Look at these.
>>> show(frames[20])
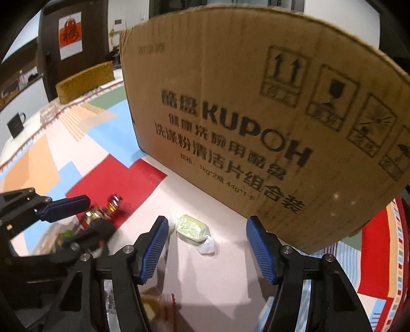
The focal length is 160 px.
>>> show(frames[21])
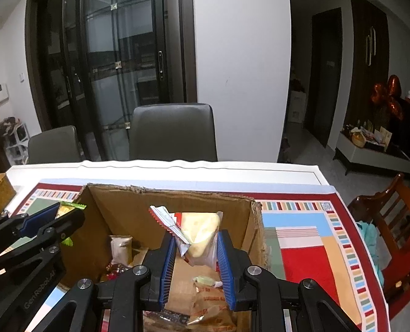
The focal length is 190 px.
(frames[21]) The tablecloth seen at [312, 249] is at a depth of 0.30 m.
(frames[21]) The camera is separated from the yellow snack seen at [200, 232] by 0.12 m.
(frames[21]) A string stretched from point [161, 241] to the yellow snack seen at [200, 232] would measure 0.19 m.
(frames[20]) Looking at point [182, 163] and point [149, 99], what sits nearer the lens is point [149, 99].
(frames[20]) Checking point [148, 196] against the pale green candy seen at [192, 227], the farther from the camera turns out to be point [148, 196].
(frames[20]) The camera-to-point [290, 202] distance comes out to 0.09 m.
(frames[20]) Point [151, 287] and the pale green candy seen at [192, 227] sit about 0.06 m from each other.
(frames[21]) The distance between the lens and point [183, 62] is 1.06 m.
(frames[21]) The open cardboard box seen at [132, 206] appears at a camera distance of 0.24 m.
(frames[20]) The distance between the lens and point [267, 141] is 0.08 m.
